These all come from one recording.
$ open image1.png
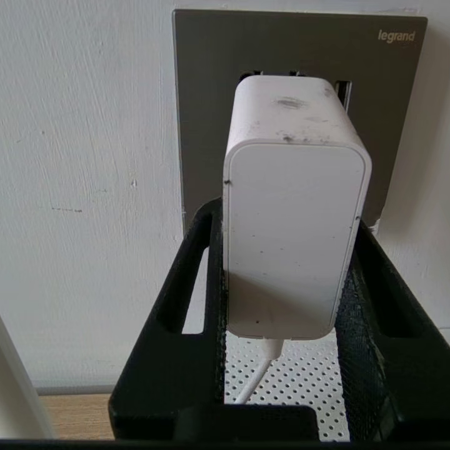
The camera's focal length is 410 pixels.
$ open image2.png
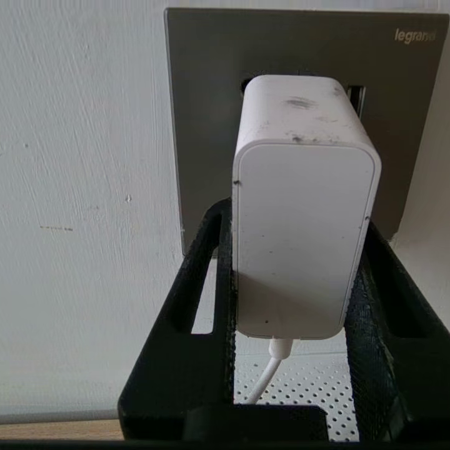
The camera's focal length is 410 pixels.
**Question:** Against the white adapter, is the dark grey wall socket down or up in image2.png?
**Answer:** Up.

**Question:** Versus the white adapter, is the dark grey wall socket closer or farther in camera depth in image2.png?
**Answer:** Farther.

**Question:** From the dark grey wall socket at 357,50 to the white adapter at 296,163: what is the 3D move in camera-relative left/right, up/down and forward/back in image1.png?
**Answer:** Left by 31 mm / down by 51 mm / back by 62 mm.

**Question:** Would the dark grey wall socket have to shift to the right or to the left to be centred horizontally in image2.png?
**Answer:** Left.

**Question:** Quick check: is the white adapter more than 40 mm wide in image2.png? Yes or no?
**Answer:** No.

